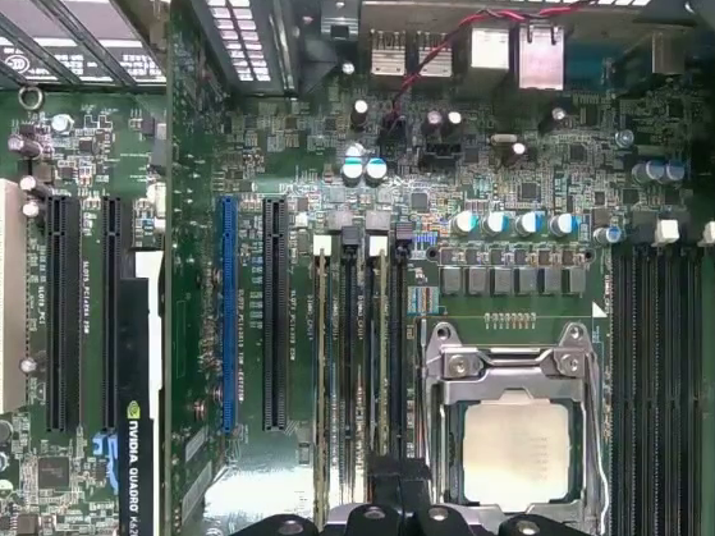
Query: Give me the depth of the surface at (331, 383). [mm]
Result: 201
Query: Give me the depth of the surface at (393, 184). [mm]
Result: 207
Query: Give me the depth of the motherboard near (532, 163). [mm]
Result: 211
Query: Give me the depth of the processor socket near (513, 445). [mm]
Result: 198
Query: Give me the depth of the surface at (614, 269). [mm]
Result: 210
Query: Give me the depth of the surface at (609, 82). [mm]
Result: 214
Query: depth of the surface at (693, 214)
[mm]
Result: 214
